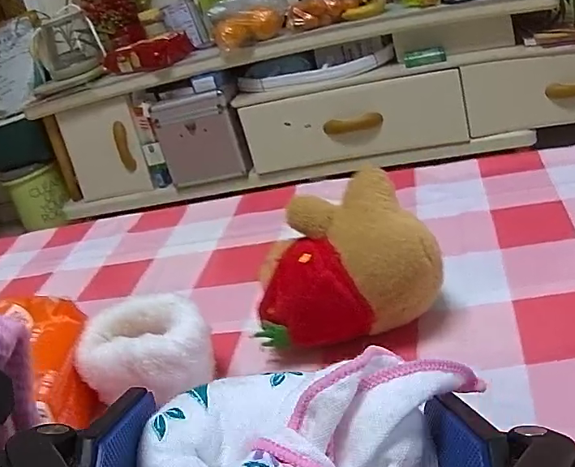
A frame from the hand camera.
Operator: Quick one: depth of pixel <550, 185>? Tell me briefly.
Robot: From where the picture was taken, pixel <550, 185> is about 41.6 cm away.
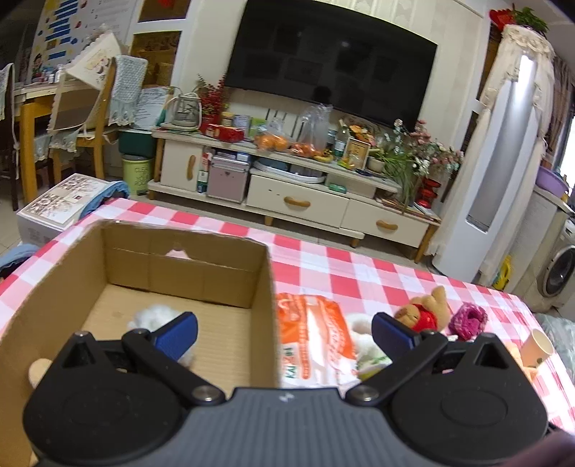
Operator: Quick one: depth of pixel <311, 301>? Tell me briefly.
Robot: From where the picture was taken, pixel <311, 301> is about 28.3 cm away.
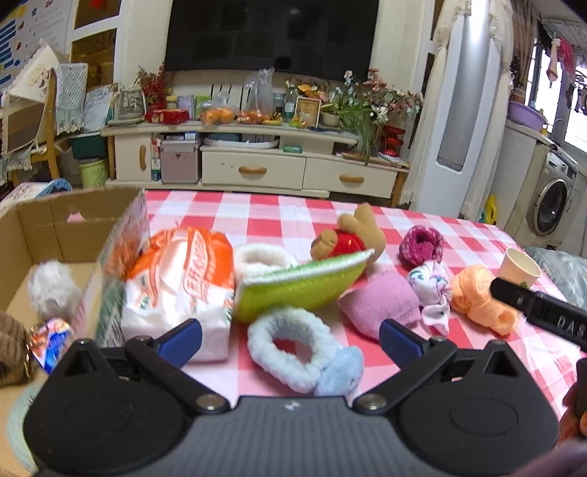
Operator: Quick one: depth of pixel <152, 243>? Tell me briefly.
Robot: From where the picture was taken, pixel <152, 243> is about 24.5 cm away.
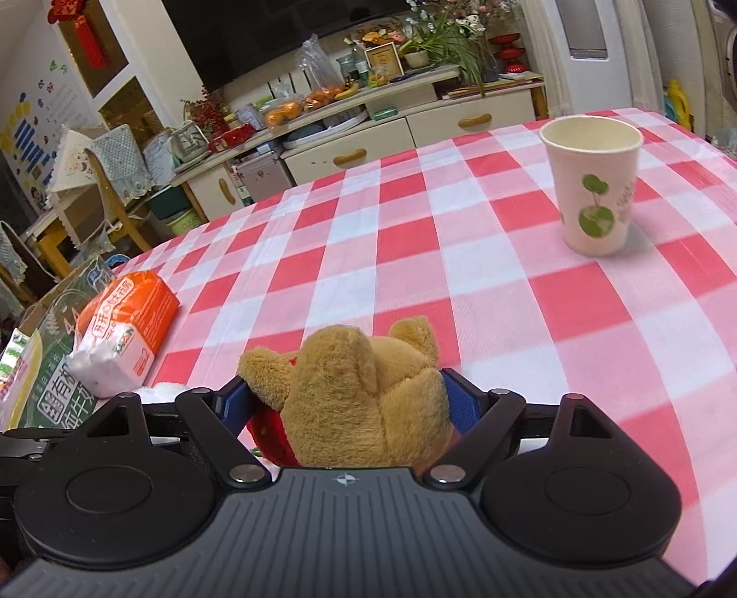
Operator: Quick one: depth of pixel <296, 166>? Tell me briefly.
Robot: From where the picture was taken, pixel <296, 166> is about 140.7 cm away.
